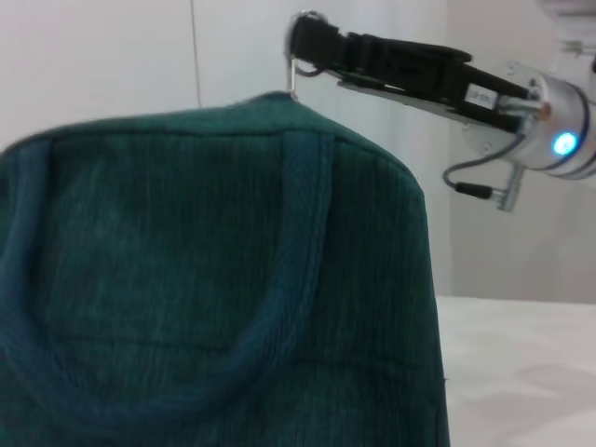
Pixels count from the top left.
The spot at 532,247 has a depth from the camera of 1.415m.
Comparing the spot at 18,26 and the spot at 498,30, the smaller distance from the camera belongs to the spot at 18,26.
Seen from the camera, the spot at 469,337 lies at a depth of 0.629m.
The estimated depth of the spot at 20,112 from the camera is 0.444m.
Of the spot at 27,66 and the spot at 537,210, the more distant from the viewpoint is the spot at 537,210.
